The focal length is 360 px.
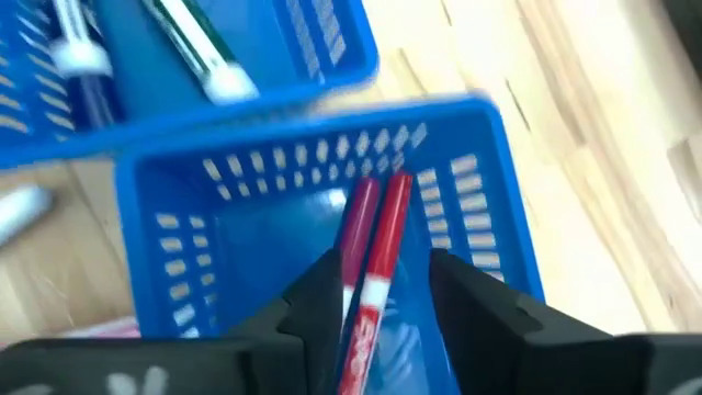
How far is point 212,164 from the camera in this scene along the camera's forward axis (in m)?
0.107

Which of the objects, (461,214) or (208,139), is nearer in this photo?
(208,139)

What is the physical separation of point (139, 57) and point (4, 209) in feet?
0.243

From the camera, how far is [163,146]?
0.304 ft

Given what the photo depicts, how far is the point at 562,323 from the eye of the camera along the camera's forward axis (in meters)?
0.062

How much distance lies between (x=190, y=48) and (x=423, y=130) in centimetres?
9.2

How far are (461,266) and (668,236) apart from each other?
0.184 metres

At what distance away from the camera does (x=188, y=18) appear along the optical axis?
0.437ft

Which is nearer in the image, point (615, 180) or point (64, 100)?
point (64, 100)

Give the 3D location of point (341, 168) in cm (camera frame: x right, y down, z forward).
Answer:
(-0.5, -1.2, 13.7)

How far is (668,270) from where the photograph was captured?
7.71 inches

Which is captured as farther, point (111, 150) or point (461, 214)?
point (461, 214)

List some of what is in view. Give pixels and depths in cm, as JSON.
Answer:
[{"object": "blue basket", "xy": [482, 165], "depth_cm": 12.0}, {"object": "red marker", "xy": [376, 263], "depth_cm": 14.8}]

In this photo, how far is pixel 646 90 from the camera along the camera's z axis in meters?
0.206

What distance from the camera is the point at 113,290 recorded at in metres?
0.136

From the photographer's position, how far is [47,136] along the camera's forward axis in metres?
0.109

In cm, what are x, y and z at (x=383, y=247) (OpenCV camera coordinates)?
(1.2, 2.0, 14.9)

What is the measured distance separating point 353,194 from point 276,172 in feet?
0.131
